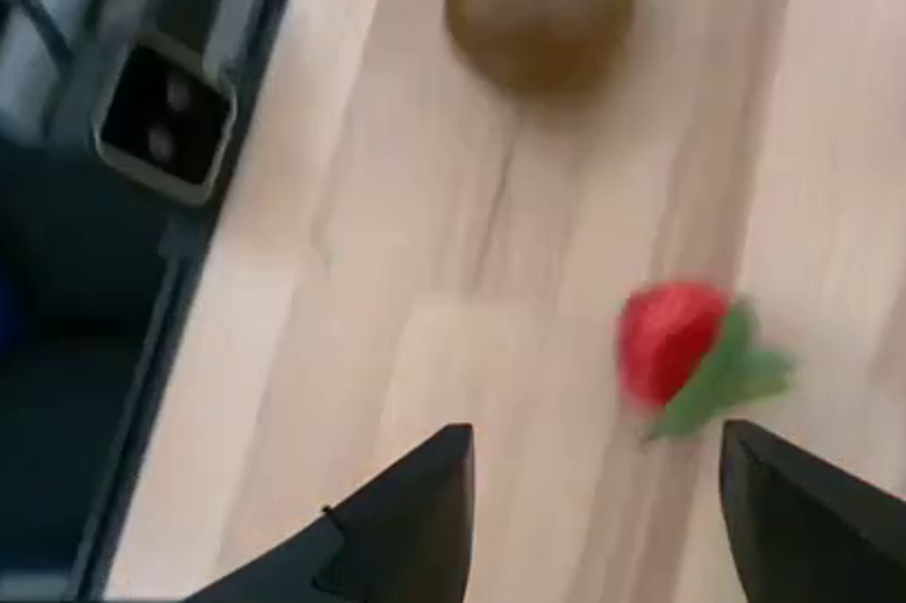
Question: State whether the strawberry @ (680,348) appears left or right of the gripper. Reply in plain English.
Answer: Should be right.

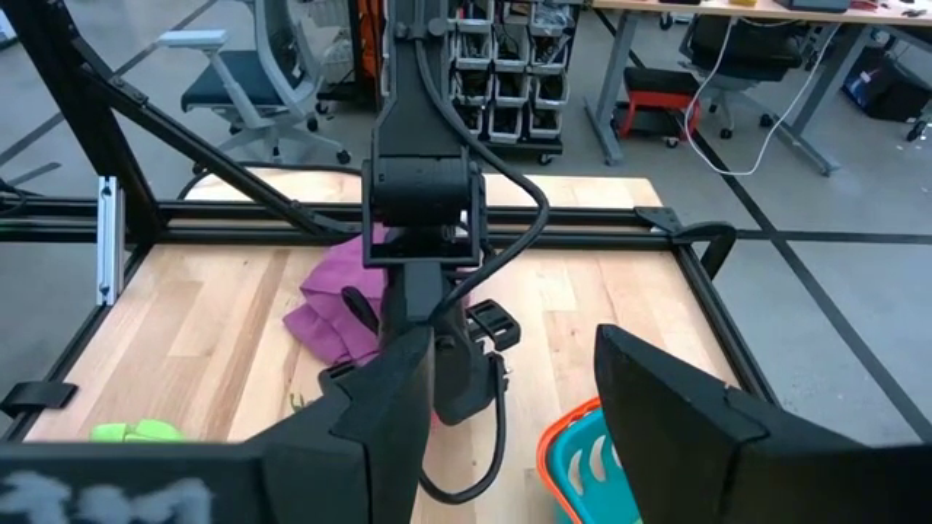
Question: State whether the basket @ (583,454) appears left or right of the gripper. Reply in plain English.
Answer: Should be right.

